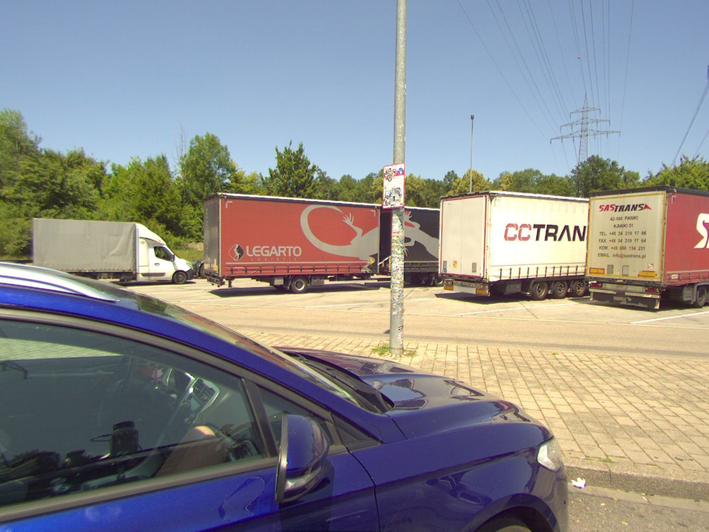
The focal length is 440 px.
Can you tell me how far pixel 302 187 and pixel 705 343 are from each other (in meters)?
38.9

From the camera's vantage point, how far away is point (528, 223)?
17195mm

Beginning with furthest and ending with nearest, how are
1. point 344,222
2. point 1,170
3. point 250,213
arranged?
1. point 1,170
2. point 344,222
3. point 250,213

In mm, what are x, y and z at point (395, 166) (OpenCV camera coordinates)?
(602, -1404, 6477)

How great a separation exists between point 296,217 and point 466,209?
7.10 metres

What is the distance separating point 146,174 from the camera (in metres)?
36.9

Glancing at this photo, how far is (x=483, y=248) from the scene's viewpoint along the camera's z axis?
633 inches

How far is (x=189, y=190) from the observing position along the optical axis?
40.5 meters

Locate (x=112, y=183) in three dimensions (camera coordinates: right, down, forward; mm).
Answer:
(-24336, -7934, 43034)

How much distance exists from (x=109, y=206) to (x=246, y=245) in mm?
25860

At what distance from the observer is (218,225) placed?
56.2 ft

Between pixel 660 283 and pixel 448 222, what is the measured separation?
7724 millimetres

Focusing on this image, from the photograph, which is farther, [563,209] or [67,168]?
[67,168]

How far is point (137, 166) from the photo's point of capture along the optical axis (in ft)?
123

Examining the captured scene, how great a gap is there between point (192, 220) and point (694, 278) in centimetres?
3633

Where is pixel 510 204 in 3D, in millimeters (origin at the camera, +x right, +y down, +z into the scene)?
(5830, -2231, 16570)

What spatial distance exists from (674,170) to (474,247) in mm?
33805

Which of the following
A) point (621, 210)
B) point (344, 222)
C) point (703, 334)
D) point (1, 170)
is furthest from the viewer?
point (1, 170)

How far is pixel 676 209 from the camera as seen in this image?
1503 centimetres

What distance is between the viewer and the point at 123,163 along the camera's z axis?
43.2 m

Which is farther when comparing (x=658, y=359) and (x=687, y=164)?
(x=687, y=164)

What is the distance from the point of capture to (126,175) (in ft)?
138

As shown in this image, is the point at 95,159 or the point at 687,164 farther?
the point at 95,159
